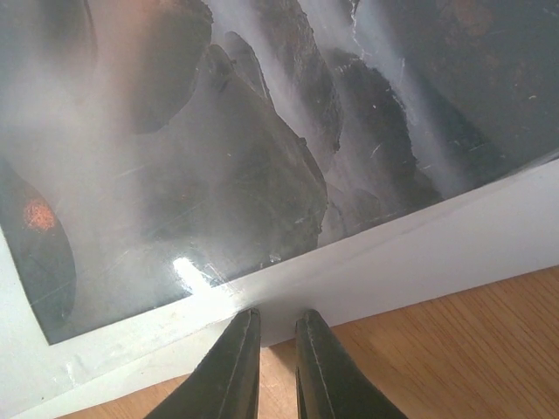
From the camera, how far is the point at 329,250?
3.41 inches

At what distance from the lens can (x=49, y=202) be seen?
11.1cm

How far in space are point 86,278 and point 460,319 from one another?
0.108 meters

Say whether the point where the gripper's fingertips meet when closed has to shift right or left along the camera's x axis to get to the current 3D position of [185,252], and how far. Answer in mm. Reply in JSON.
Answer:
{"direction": "left", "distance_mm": 27}

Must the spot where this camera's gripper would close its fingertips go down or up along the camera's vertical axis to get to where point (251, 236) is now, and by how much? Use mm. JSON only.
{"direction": "up", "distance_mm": 26}

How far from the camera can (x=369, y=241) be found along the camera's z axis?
0.275 feet

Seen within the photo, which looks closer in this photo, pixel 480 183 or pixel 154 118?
pixel 480 183

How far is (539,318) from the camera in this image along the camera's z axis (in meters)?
0.080

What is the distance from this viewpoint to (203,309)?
0.097 metres

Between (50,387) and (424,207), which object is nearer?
(424,207)

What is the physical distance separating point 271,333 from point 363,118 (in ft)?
0.202

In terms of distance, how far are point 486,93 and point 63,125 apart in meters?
0.119

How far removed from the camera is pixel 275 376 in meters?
0.098

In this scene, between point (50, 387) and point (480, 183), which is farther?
point (50, 387)

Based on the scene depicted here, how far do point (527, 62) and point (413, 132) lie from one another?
0.089 ft

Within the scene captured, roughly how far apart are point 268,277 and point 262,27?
0.216 feet

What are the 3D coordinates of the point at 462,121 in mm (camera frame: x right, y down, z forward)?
(43, -20, 78)

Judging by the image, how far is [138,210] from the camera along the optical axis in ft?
0.336

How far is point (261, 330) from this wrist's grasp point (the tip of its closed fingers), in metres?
0.005

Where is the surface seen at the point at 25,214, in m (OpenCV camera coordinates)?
(-0.084, 0.002, 0.113)

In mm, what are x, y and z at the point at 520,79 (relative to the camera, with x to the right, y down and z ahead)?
(53, -28, 75)

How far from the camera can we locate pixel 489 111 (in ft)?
0.250

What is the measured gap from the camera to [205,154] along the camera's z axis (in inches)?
3.78

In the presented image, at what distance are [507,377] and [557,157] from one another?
0.053 metres

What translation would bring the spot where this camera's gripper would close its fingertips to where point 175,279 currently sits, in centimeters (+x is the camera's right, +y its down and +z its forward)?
(-3.0, -1.3, 0.4)
